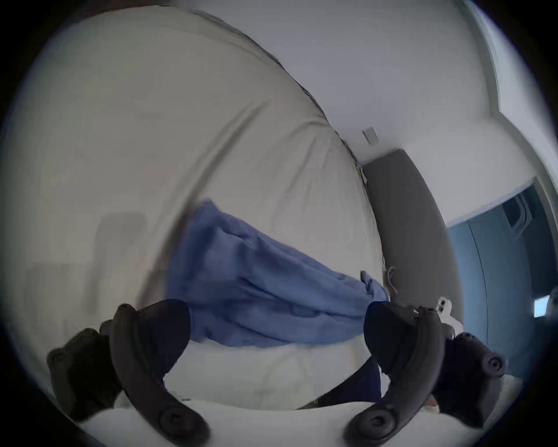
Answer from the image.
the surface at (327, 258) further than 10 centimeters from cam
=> Yes
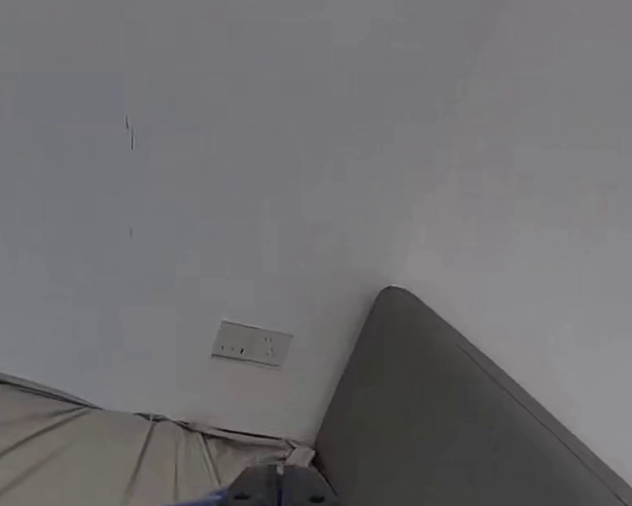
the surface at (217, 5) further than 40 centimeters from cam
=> Yes
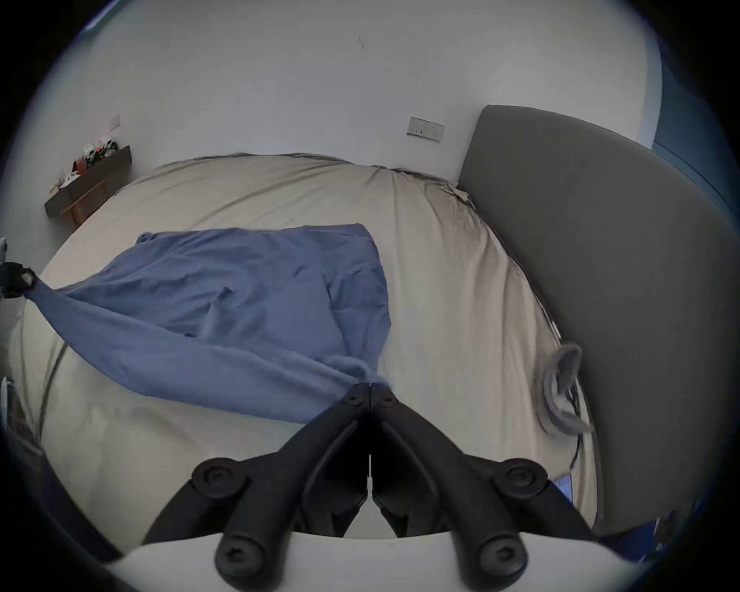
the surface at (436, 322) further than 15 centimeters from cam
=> Yes
